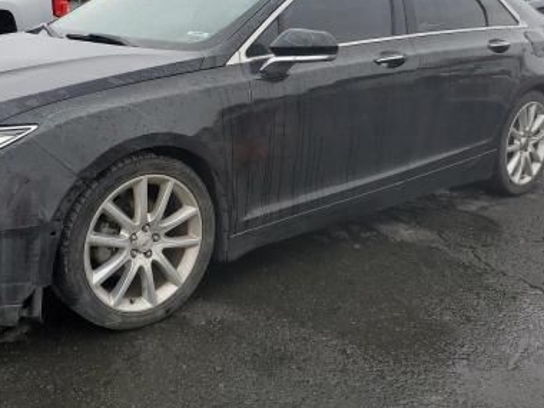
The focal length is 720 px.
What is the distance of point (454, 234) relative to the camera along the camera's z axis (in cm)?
463

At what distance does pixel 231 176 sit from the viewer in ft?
10.9

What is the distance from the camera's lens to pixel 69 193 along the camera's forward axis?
2.75 metres

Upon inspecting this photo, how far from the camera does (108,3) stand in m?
4.25

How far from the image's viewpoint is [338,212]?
3935 millimetres

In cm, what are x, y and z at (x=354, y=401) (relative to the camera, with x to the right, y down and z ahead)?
(30, 74, 278)

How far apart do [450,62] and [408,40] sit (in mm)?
374

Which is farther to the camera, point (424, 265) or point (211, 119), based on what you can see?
point (424, 265)

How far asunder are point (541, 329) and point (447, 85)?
1.60 metres

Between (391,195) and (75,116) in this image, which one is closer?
(75,116)

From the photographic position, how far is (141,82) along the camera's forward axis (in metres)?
3.02

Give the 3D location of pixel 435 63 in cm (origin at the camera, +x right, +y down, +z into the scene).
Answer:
(95, -82, 430)

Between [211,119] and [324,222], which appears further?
[324,222]

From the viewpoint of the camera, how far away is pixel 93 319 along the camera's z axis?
2.99m

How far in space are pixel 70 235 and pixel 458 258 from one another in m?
2.35

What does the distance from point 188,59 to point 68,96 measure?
2.07ft

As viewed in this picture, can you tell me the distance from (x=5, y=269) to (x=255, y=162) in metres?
1.27

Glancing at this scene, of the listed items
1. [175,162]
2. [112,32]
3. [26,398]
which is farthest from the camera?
[112,32]

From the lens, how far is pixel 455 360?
3.15 meters

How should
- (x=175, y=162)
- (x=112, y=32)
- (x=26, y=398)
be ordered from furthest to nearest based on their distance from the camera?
(x=112, y=32) > (x=175, y=162) > (x=26, y=398)

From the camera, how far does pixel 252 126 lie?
336cm

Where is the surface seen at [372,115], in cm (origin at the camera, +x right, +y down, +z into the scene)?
(54, -48, 395)

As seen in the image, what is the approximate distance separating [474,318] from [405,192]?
1.02 meters
